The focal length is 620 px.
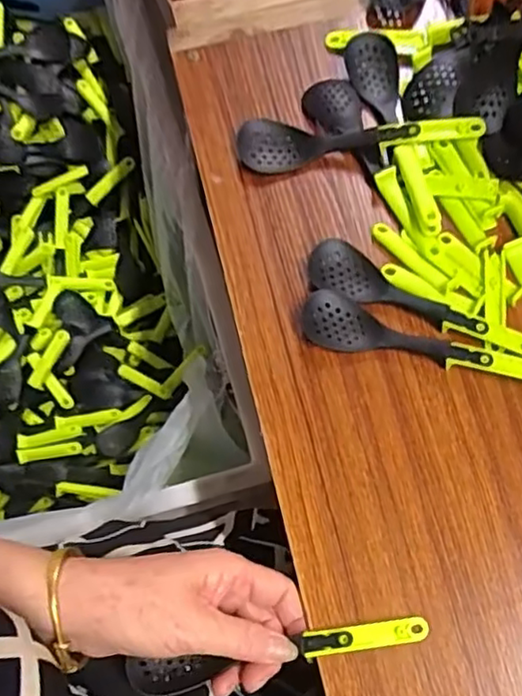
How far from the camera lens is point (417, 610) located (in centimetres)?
35.0

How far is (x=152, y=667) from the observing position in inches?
14.05

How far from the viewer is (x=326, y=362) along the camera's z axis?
0.437 meters

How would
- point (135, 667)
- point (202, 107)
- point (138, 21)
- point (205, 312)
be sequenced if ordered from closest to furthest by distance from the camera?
point (135, 667) → point (202, 107) → point (205, 312) → point (138, 21)

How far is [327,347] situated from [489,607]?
0.206m

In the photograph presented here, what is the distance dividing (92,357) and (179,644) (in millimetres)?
602

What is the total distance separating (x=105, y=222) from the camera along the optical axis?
96.3 centimetres

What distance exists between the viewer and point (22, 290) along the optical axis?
916 mm

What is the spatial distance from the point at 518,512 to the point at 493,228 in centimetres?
20.8

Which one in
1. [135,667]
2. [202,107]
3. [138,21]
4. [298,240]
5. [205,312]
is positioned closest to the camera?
[135,667]

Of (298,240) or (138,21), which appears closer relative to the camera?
(298,240)

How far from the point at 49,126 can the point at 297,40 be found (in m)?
0.485

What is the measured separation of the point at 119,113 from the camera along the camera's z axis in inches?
39.19

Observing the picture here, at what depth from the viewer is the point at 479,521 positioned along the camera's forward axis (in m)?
0.367

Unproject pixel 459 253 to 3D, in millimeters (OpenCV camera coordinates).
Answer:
(145, -64, 454)

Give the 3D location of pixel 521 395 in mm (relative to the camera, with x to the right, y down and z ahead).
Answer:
(177, 32, 401)

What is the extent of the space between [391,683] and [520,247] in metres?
0.312

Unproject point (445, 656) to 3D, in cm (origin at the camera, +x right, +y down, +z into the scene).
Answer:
(11.0, 18.7, 33.4)

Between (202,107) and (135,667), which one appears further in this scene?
(202,107)

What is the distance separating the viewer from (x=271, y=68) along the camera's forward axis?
55.9cm

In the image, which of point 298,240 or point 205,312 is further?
point 205,312

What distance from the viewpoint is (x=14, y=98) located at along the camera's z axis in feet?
3.150
